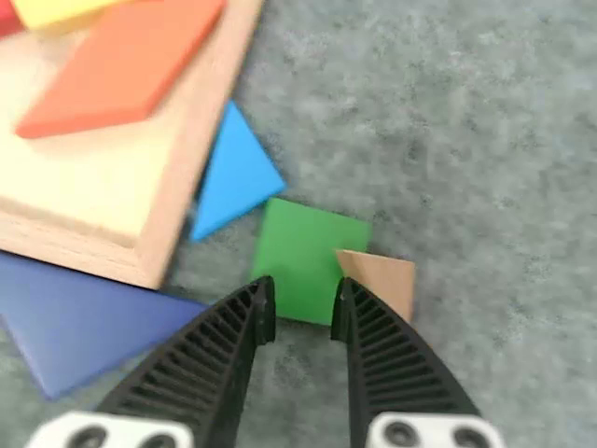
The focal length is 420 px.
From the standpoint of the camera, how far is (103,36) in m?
0.129

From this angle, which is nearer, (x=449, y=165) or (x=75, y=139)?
(x=75, y=139)

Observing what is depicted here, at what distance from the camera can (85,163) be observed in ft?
0.423

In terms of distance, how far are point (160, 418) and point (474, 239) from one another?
0.128 meters

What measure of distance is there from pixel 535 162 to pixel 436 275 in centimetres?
6.6

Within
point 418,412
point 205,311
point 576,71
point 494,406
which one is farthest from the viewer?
point 576,71

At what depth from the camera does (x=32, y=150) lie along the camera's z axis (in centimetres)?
12.5

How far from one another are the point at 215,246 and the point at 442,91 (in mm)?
106

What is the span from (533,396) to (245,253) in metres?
0.121

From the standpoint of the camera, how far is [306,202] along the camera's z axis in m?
0.146

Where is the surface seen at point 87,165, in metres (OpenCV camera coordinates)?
(-0.063, -0.016, 0.129)

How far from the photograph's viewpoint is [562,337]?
16.6 centimetres

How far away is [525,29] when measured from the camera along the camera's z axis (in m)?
0.179

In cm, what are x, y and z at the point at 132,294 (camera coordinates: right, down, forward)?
(-4.6, 2.2, 12.2)

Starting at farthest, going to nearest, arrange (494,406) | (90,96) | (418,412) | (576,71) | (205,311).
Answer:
(576,71) > (494,406) > (90,96) > (205,311) > (418,412)

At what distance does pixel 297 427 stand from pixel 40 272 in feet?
0.293

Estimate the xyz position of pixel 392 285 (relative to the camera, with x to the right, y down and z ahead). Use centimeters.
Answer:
(3.2, 2.2, 14.0)

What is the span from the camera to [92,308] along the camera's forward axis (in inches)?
4.70

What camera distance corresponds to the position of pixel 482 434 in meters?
0.074

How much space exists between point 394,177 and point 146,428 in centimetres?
11.6

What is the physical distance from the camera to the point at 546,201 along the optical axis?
0.172m

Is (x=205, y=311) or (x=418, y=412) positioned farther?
(x=205, y=311)

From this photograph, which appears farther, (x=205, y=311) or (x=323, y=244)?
(x=323, y=244)
